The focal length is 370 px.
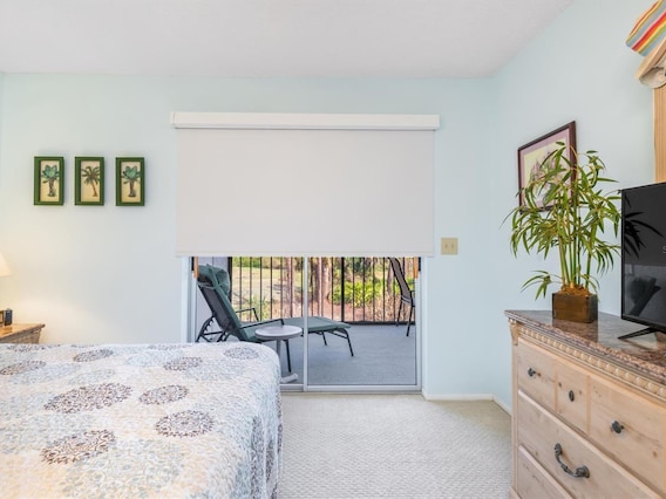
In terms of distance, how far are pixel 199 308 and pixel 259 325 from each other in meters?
0.53

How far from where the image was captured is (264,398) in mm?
1398

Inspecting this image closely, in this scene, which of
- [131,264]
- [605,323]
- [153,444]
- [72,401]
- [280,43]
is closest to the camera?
[153,444]

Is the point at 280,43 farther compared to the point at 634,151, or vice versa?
the point at 280,43

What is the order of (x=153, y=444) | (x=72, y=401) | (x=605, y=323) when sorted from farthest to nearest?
(x=605, y=323)
(x=72, y=401)
(x=153, y=444)

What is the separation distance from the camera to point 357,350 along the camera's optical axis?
11.5 ft

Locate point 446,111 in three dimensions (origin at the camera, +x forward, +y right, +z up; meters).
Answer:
(2.91, 0.88, 1.07)

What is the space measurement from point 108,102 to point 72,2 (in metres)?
0.89

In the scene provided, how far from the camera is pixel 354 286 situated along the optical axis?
348cm

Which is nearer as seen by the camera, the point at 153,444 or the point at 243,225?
the point at 153,444

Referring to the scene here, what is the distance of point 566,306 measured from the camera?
4.91 ft

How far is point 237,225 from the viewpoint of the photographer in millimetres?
2831

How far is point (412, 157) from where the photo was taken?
113 inches

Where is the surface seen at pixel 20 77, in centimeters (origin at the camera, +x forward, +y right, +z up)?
(282, -238, 131)

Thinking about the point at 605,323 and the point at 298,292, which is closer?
the point at 605,323

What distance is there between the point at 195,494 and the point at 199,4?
2268 mm

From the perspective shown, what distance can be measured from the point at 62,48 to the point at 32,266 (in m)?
1.58

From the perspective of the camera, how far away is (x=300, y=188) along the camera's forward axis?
2.85 m

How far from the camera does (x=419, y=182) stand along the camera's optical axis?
2884mm

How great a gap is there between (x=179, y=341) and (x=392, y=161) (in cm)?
215

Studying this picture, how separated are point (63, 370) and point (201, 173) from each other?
1.71 meters

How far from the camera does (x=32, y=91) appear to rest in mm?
2814

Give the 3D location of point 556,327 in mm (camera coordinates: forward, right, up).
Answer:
(1380, 822, -287)
